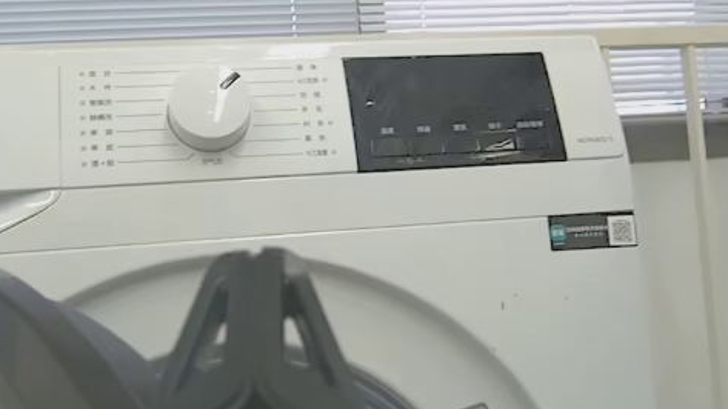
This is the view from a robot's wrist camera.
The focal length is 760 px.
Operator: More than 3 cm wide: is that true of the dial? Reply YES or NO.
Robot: YES
